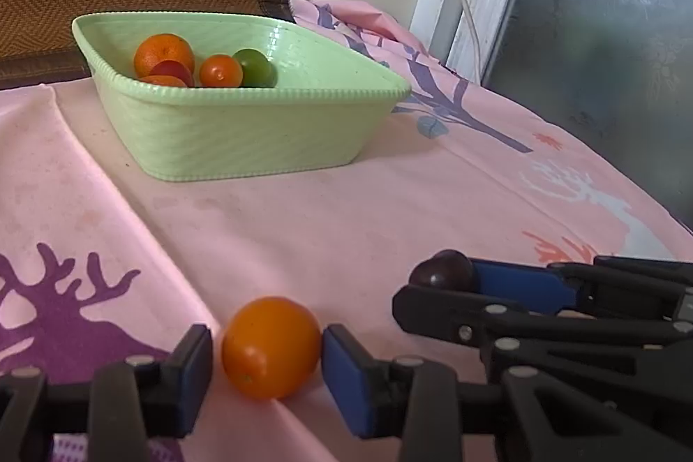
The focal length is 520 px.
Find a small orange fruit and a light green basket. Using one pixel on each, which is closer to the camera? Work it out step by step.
Small orange fruit: at (220, 69), depth ≈ 34.2 cm
Light green basket: at (329, 100), depth ≈ 24.7 cm
Compare the depths: 24.7 < 34.2
Answer: light green basket
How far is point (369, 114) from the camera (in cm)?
27.5
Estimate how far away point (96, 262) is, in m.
0.194
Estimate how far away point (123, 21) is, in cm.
33.5
